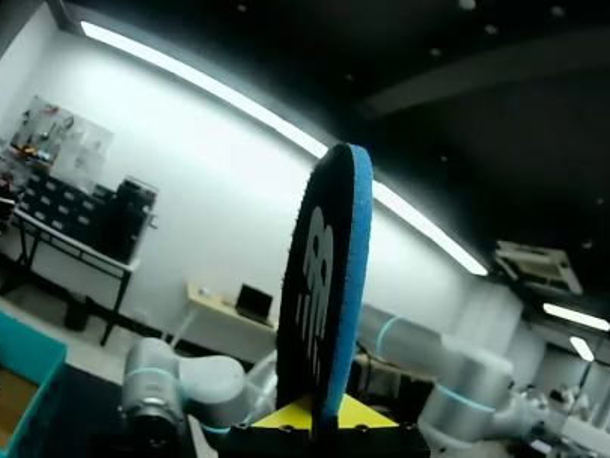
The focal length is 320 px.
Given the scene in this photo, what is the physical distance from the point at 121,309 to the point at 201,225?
3.896 ft

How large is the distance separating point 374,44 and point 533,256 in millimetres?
2726

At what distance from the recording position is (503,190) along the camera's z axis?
10.860 feet

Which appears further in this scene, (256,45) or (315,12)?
(256,45)

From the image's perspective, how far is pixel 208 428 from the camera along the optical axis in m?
0.424

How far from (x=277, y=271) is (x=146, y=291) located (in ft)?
4.514

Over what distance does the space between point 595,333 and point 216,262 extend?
22.901ft

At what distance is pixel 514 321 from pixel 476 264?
1527 mm

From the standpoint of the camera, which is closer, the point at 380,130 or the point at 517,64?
the point at 517,64

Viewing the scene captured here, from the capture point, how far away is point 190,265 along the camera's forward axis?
296.5cm

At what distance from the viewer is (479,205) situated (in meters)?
3.933

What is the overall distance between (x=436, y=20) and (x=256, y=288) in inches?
111.94

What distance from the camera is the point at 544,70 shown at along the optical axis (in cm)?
126.6

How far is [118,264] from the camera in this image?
2244mm

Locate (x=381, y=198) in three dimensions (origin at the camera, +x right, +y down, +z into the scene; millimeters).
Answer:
(838, -351, 3433)

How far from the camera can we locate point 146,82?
271.7 cm

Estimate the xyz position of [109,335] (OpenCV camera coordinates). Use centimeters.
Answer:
(-184.7, 90.8, 243.8)

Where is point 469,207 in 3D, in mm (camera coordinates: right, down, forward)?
(2195, -350, 3894)

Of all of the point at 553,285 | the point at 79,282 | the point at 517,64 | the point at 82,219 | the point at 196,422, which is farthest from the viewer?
the point at 553,285

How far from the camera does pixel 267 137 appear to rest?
3.234m

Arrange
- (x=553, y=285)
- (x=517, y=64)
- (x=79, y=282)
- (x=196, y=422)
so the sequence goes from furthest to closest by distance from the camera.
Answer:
(x=553, y=285)
(x=79, y=282)
(x=196, y=422)
(x=517, y=64)

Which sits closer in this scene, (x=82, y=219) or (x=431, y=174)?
(x=82, y=219)

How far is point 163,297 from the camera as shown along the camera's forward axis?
2886 millimetres
